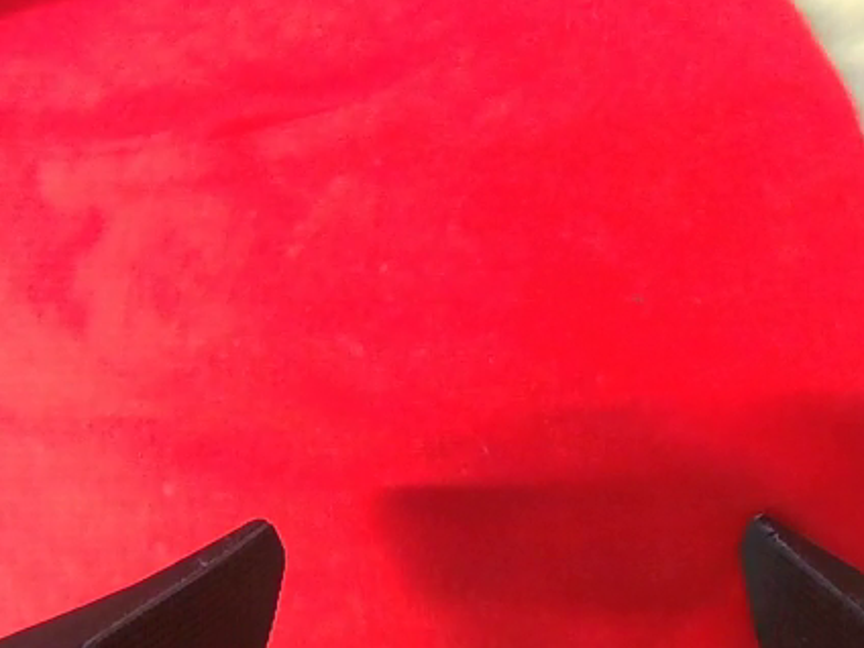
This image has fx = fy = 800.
How far laterally do the gripper fingers have to travel to be aligned with the red cloth at pixel (496, 265), in mm? 2 mm to the left.
find the forward offset of the red cloth at pixel (496, 265) from the fingertips along the approach axis
Give it in mm. 42 mm.
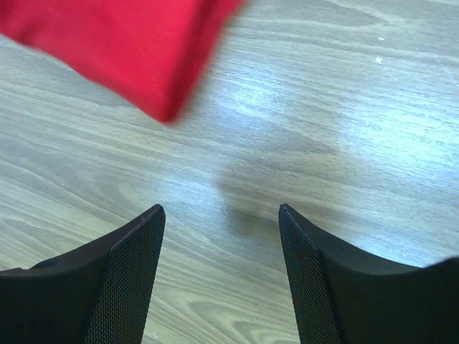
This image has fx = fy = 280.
How far laterally do the gripper fingers have to travel to be aligned with the red cloth at pixel (145, 49), in mm? 49 mm to the left.
find the forward offset of the red cloth at pixel (145, 49) from the fingertips along the approach axis
Give it in mm. 99 mm.
